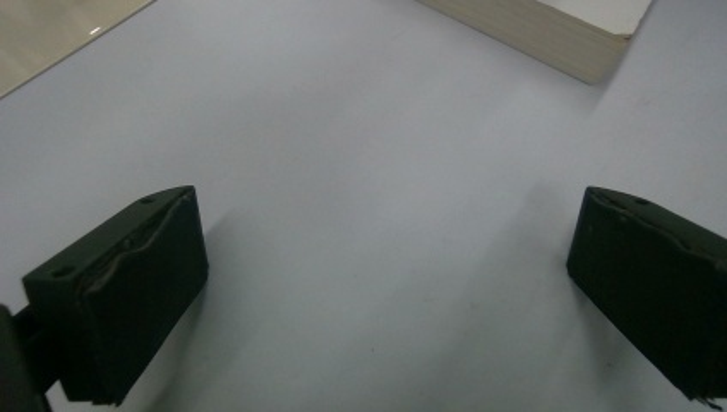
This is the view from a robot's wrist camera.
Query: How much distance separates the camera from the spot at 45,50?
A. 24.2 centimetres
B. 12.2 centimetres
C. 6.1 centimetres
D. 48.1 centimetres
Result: B.
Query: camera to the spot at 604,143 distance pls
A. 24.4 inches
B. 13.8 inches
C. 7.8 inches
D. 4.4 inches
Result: D.
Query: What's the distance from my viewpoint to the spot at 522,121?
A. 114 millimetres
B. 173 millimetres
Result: A.
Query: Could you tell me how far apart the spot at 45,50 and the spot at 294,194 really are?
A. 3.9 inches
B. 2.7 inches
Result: A.
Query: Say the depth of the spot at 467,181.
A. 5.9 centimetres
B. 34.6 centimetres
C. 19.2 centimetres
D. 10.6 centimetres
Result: D.
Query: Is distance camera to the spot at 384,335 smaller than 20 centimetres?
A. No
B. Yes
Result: B.
